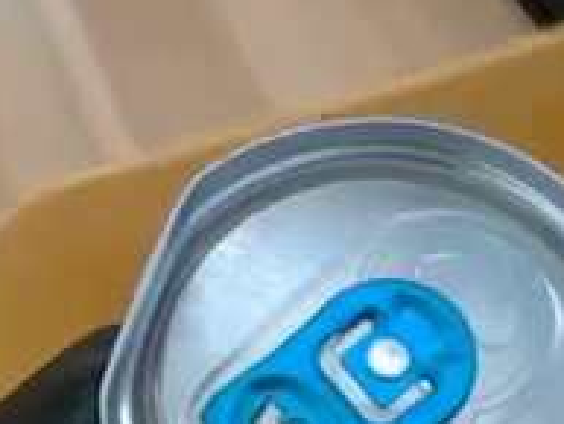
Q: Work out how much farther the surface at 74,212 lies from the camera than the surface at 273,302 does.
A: 12.1 cm
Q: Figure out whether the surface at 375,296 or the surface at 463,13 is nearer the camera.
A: The surface at 375,296
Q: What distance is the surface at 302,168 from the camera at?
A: 9.4 cm
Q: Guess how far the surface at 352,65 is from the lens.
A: 32.8 cm
